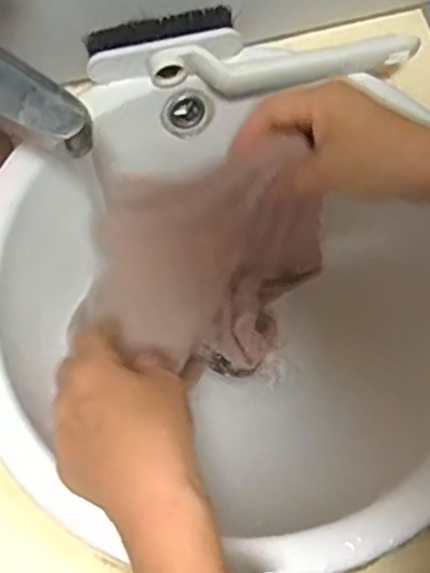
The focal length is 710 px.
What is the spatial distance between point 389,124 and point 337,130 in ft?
0.089

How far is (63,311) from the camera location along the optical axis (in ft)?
1.685

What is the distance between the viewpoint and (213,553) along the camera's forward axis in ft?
0.995

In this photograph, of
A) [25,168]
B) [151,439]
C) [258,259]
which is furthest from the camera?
[258,259]

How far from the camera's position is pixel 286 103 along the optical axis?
1.334 ft

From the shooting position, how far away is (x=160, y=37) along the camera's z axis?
0.519 metres

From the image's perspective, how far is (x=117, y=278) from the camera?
0.519 meters

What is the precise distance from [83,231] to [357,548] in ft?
0.945

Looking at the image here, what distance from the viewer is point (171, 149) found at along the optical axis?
635 millimetres

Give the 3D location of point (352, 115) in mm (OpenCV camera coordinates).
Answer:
(74, -92, 390)

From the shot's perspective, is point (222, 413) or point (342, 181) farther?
point (222, 413)

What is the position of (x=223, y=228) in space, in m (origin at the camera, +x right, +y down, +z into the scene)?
(0.006, -0.037, 0.457)

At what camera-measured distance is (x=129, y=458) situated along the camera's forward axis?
1.066ft

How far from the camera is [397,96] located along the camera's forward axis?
1.766 ft

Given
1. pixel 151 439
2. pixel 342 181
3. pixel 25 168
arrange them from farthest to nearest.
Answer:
1. pixel 25 168
2. pixel 342 181
3. pixel 151 439

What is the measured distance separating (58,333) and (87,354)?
15.7 centimetres

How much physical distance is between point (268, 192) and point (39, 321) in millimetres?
193

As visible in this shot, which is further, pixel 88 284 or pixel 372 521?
pixel 88 284

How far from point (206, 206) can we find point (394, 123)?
12.3 cm

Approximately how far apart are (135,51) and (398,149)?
0.225 meters

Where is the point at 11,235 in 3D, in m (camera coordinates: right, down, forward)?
(-0.144, -0.036, 0.501)

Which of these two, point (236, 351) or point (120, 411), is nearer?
point (120, 411)

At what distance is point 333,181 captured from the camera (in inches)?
15.69
